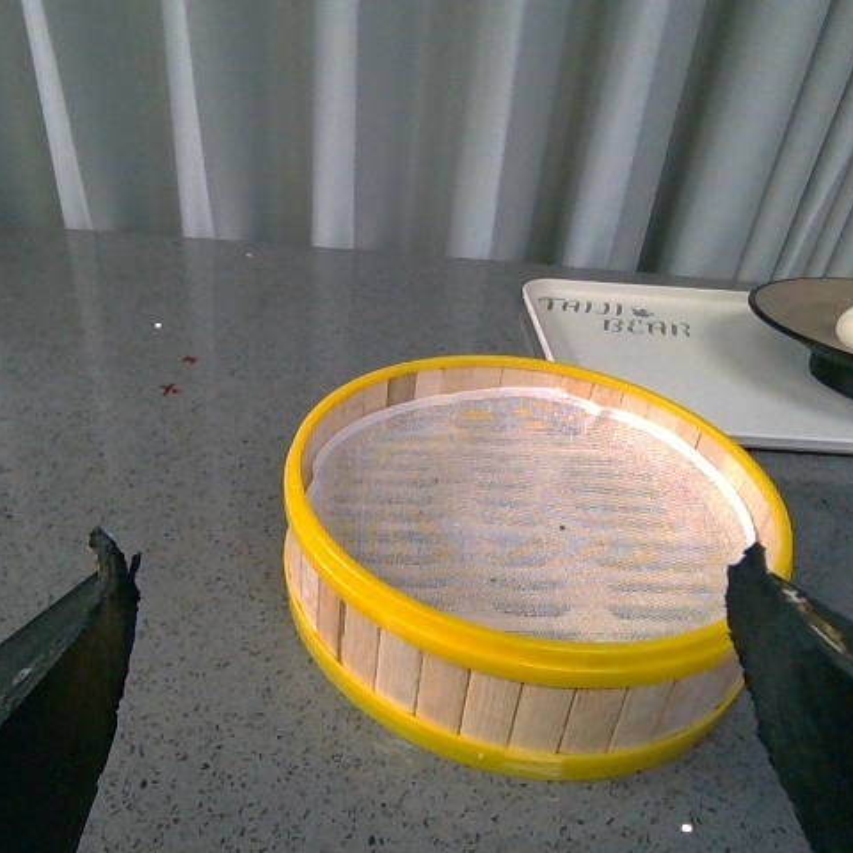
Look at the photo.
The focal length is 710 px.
1. If I wanted my jaws lined up with the bamboo steamer @ (510,702), how far would I slide sideways, in cm? Format: JSON Count right as positive.
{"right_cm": 4.3}
2. How much does the wrist need to advance for the fingertips to be even with the bamboo steamer @ (510,702), in cm? Format: JSON
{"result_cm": 8.8}
